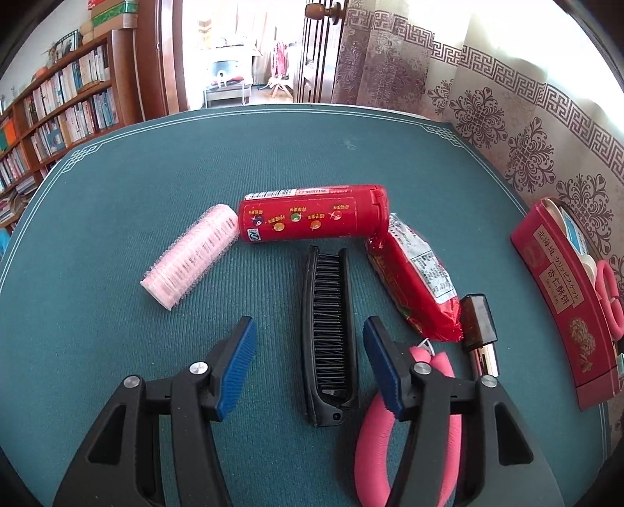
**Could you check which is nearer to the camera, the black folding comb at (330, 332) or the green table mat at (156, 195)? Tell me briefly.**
Closer: the black folding comb

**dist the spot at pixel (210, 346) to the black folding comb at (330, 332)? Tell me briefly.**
The distance is about 0.064 metres.

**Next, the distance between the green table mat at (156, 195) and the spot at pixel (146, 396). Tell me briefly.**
Straight line: 0.181 metres.

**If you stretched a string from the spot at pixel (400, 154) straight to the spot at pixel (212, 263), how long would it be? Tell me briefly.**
Roughly 0.251 metres in a straight line.

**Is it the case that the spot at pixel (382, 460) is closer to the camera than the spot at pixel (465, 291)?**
Yes.

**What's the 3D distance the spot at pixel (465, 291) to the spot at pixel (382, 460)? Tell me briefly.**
~0.132 metres

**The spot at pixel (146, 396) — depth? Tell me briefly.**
That's 0.060 metres.

